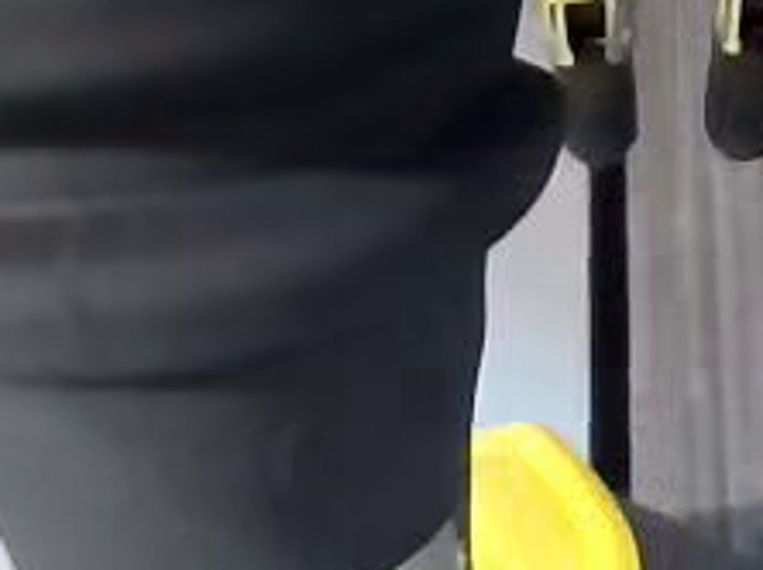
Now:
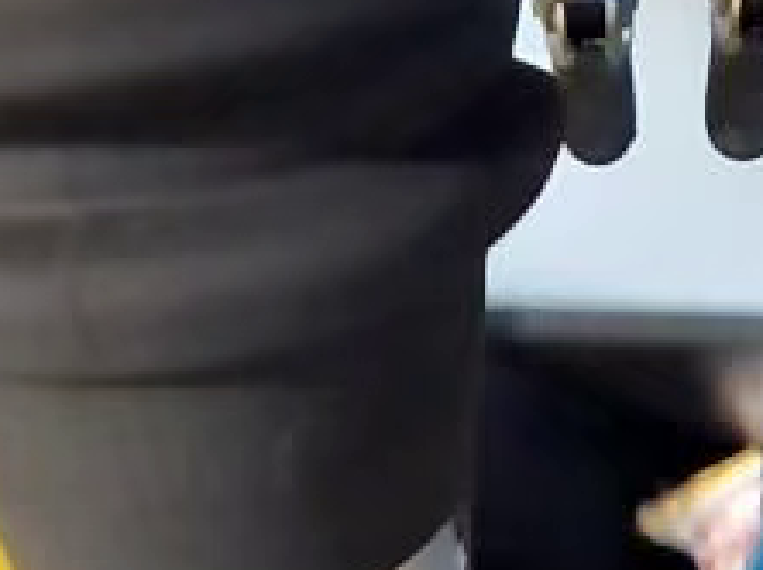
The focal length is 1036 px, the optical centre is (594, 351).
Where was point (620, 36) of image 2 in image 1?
on the gripper
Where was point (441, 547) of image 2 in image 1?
on the gripper
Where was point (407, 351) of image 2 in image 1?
on the gripper
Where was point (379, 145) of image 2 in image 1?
on the gripper
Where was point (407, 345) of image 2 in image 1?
on the gripper
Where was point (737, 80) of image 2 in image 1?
on the gripper
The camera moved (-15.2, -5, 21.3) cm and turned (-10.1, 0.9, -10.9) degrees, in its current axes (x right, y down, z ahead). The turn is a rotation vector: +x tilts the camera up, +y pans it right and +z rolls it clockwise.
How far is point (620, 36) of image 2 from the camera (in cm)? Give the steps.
Same point in image 1: it moves with the camera, so can't triangulate
Depth by eye ≈ 16.6 cm
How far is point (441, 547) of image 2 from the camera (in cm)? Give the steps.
Same point in image 1: it moves with the camera, so can't triangulate
Depth by eye ≈ 7.1 cm
